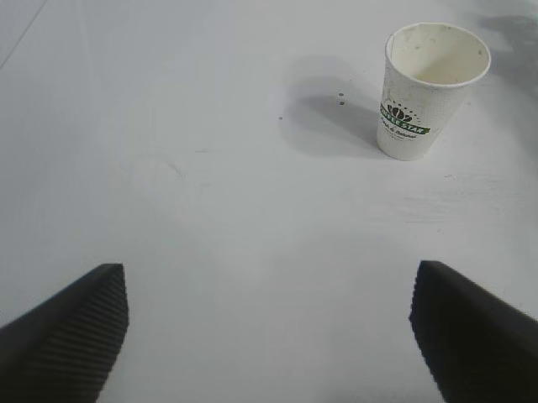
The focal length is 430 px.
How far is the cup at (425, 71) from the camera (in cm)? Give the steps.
True span ≈ 12.2 cm
Edges: (376, 136), (458, 28)
Span in pixels = √((458 - 376)² + (136 - 28)²) = 136 px
Distance = focal length × true span / span in pixels = 430 × 12.2 / 136 = 38.6 cm
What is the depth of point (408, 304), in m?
0.363
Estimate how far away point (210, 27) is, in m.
0.568
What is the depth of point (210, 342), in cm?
34.6
